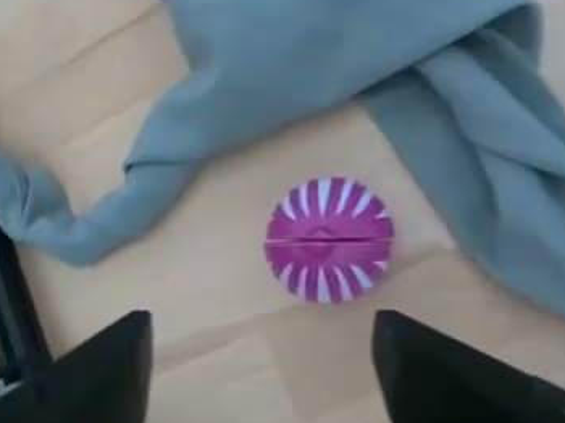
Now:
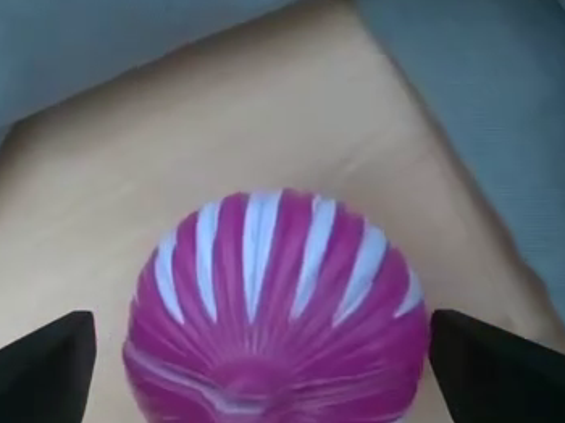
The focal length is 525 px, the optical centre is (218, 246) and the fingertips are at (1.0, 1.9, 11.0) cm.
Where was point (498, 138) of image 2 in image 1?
[426, 159]
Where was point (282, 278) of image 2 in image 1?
[333, 201]
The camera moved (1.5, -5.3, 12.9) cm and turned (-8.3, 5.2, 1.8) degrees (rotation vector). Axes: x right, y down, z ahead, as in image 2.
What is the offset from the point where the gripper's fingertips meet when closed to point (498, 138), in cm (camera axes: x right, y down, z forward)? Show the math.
Match in image 1: (426, 159)
Lens distortion: small
Without the rotation = (426, 159) rotated by (8.3, -5.2, -1.8) degrees = (375, 77)
Parallax in x = 375 - 498 = -123 px
Pixels from centre = 375 - 218 = 157 px
Depth = (focal length * move right - pixels from centre * move ahead) / parallax = (525 * 1.5 - 157 * 12.9) / (-123) = (787.5 - 2025.3) / (-123) = -1237.8 / (-123) = 10.1 cm
Right of the camera = (x - centre x) * depth / focal length = (498 - 218) * 10.1 / 525 = 5.4 cm
Down from the camera = (y - centre y) * depth / focal length = (138 - 246) * 10.1 / 525 = -2.1 cm
From the fingertips = (right, down, depth) - fingertips = (5.4, -2.1, 10.1) - (1.0, 1.9, 11.0) = (4.4, -4.0, -0.9) cm
Would the fingertips close on that exact spot? no
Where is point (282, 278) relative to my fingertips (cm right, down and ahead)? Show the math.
Match in image 1: (333, 201)
Lens distortion: small
Without the rotation = (333, 201) rotated by (8.3, -5.2, -1.8) degrees = (283, 121)
Parallax in y = 121 - 278 = -157 px
Pixels from centre = 121 - 246 = -125 px
Depth = (focal length * move down - pixels from centre * move ahead) / parallax = (525 * (-5.3) - (-125) * 12.9) / (-157) = (-2782.5 - (-1612.5)) / (-157) = -1170 / (-157) = 7.5 cm
Right of the camera = (x - centre x) * depth / focal length = (282 - 218) * 7.5 / 525 = 0.9 cm
Down from the camera = (y - centre y) * depth / focal length = (278 - 246) * 7.5 / 525 = 0.5 cm
From the fingertips = (right, down, depth) - fingertips = (0.9, 0.5, 7.5) - (1.0, 1.9, 11.0) = (-0.1, -1.4, -3.5) cm
Would the fingertips close on that exact spot? no
